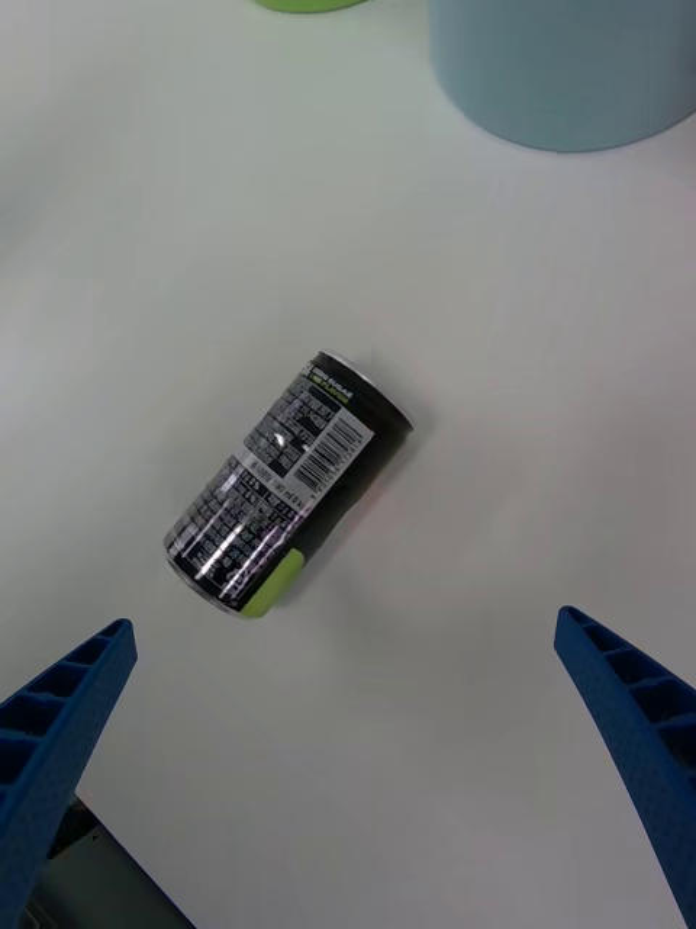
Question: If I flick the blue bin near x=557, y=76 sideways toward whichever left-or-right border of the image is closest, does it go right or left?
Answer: Right.

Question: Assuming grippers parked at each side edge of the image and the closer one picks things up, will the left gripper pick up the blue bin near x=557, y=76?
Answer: No.

